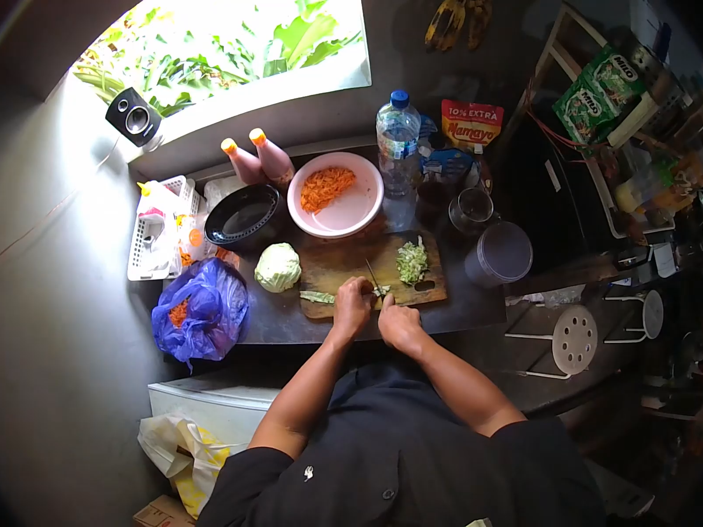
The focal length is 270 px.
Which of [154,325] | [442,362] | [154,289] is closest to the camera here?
[442,362]

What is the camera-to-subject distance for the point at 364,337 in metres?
0.726

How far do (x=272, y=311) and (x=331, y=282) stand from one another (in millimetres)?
175

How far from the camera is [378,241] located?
2.169 ft

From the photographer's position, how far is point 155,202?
1.972ft

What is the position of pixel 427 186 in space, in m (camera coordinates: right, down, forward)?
(0.174, -0.177, 0.582)

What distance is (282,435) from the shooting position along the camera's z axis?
327mm

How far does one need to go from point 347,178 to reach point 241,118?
31.8 centimetres

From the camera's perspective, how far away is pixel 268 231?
66.3cm

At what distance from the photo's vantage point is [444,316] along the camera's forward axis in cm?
61.2

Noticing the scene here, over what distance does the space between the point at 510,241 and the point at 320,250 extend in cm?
44.5

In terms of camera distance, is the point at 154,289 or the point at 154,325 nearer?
the point at 154,325

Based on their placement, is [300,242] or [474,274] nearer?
[474,274]

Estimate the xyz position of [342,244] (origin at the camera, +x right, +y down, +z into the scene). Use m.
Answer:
(-0.021, -0.046, 0.665)

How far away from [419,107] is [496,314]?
0.551 metres

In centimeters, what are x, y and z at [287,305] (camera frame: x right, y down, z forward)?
(-15.9, 10.6, 65.8)

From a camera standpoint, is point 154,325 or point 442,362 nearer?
point 442,362

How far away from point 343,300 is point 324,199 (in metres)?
0.290

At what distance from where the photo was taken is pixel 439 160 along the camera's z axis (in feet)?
1.826

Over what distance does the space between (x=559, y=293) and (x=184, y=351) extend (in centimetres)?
131.4

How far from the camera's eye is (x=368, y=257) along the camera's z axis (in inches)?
25.39

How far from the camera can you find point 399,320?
1.676 ft

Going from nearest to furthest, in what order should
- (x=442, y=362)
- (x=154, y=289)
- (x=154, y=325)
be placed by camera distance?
(x=442, y=362), (x=154, y=325), (x=154, y=289)
